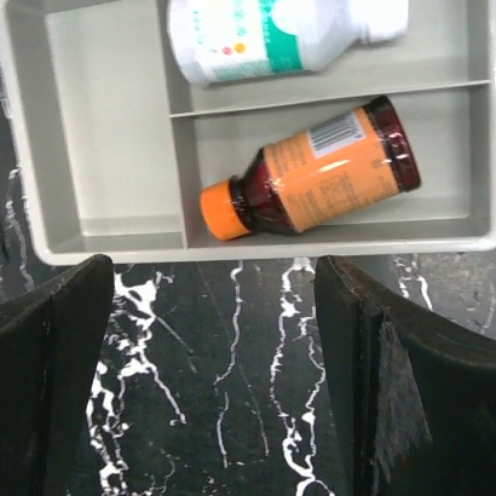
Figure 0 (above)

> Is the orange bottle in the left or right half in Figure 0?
right
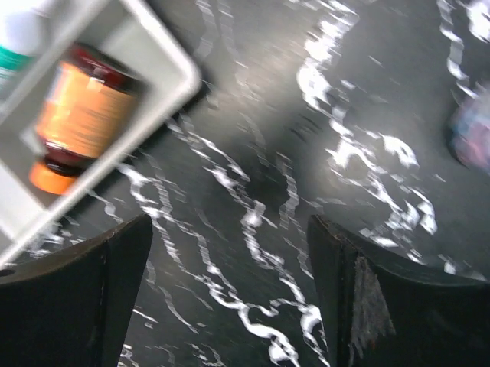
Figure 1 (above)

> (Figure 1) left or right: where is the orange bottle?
left
